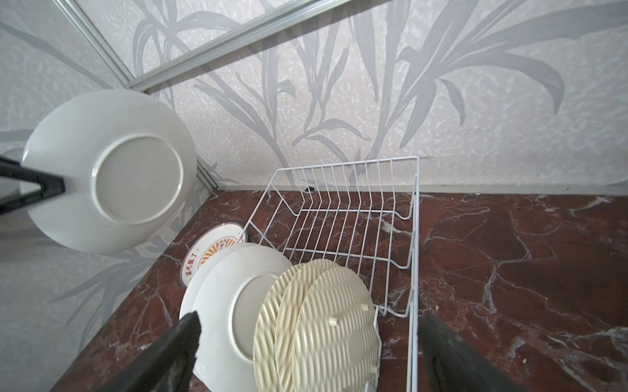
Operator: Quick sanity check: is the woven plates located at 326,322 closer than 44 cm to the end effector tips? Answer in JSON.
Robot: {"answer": true}
